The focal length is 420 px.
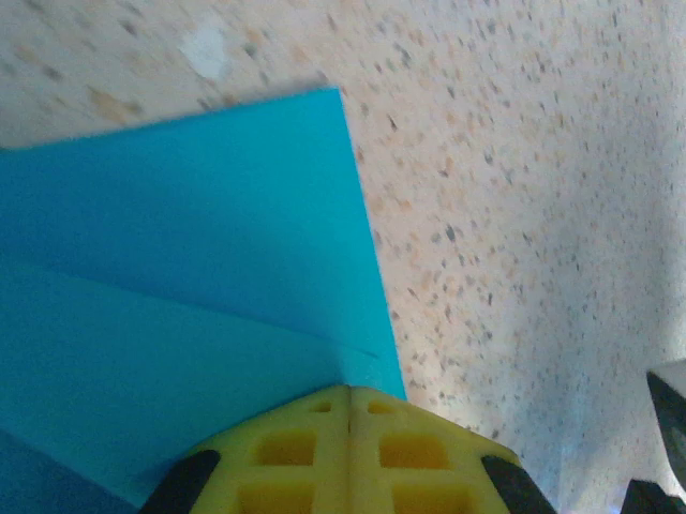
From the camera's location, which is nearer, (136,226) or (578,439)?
(136,226)

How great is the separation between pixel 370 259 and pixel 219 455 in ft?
0.159

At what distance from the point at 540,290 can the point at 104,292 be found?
136 millimetres

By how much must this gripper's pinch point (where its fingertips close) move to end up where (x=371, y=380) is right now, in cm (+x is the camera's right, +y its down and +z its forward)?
(0.5, -0.6, 0.3)

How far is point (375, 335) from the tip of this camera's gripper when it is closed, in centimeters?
1.7

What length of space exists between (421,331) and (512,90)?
7.7 cm

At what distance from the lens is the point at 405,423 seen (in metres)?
0.072

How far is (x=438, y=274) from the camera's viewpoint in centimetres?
11.1

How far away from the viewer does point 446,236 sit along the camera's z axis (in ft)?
0.366

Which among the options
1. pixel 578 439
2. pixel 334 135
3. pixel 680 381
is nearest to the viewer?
pixel 334 135

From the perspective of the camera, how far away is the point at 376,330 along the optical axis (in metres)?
0.096

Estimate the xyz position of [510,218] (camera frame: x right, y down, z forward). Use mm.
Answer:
(52, -12, 130)

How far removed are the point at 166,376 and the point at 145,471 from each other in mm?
15

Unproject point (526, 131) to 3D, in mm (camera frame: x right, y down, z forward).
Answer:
(58, -39, 130)

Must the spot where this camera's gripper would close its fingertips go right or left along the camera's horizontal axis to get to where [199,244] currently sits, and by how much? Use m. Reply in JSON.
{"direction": "left", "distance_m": 0.025}

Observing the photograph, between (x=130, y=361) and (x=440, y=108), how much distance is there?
0.088 meters

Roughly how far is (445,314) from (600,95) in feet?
0.378

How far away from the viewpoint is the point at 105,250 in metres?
0.060

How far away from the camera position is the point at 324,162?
0.269 ft

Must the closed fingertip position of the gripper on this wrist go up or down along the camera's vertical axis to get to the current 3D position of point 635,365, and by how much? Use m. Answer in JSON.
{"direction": "down", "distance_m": 0.024}

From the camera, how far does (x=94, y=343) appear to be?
0.060m

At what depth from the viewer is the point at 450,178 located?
0.110m

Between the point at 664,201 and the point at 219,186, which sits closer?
the point at 219,186

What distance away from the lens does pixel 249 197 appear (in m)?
0.073

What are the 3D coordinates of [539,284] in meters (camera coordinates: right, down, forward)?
(0.069, 0.010, 0.146)

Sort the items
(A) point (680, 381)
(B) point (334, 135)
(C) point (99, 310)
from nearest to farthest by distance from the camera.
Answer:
(C) point (99, 310)
(B) point (334, 135)
(A) point (680, 381)
